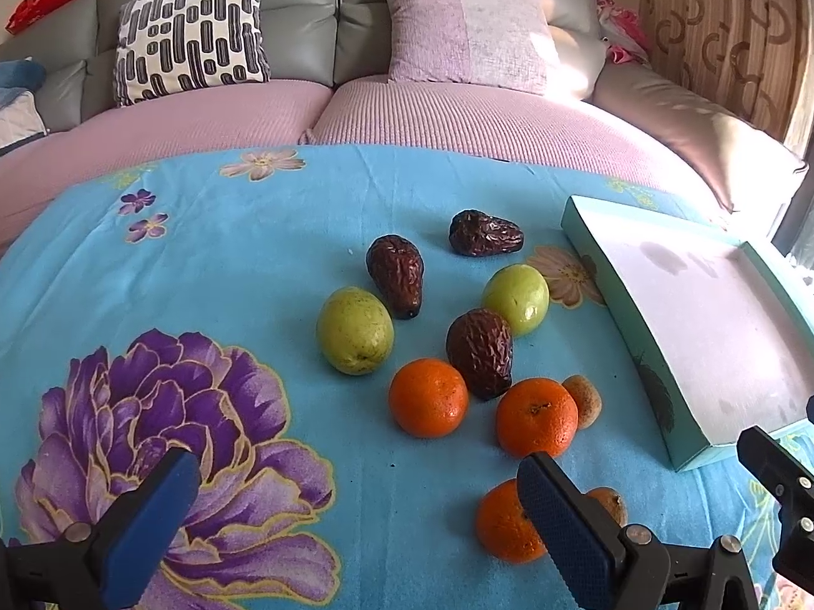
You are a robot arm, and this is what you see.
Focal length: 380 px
Query: If this scene were split into depth-ordered layers for compositing, would the layer for the round orange fruit at 505,531 sit above the layer for the large green fruit at 353,322?
Result: Yes.
Query: Using screen coordinates where y increases downward, is the dy needed to move a cursor from the large green fruit at 353,322 to the round orange fruit at 505,531 negative or positive?
Result: Positive.
Query: If the aim is to nudge the round orange fruit at 505,531 so it ends up nearer the large green fruit at 353,322, should the gripper contact the round orange fruit at 505,531 on its left or right side from the camera's perspective?
Result: Right.
Query: If the camera focused exactly on the round orange fruit at 505,531, would the large green fruit at 353,322 be blurred because it lies in front of the focus or behind the focus?
Result: Behind the focus.
Query: If the goal is to get the blue floral cloth at 148,317 nearer the photo's vertical midline, should I tap its right or left side?
Result: Left.
